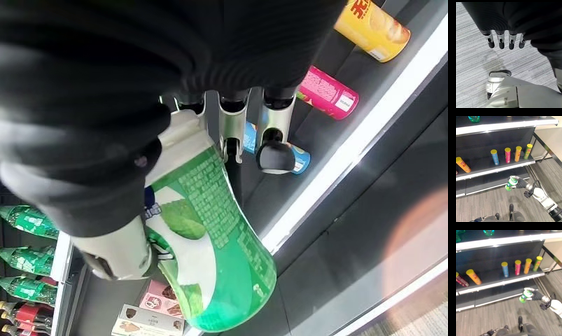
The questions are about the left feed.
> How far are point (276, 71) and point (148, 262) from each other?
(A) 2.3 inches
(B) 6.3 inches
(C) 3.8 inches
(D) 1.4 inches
C
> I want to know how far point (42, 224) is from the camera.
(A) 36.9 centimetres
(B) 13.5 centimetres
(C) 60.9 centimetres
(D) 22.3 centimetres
C
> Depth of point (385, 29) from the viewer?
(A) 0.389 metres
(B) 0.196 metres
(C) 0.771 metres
A
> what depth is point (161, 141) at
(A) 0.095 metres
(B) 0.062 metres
A
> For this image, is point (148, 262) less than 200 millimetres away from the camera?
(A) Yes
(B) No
A
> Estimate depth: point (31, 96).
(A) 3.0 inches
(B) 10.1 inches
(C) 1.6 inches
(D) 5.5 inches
C
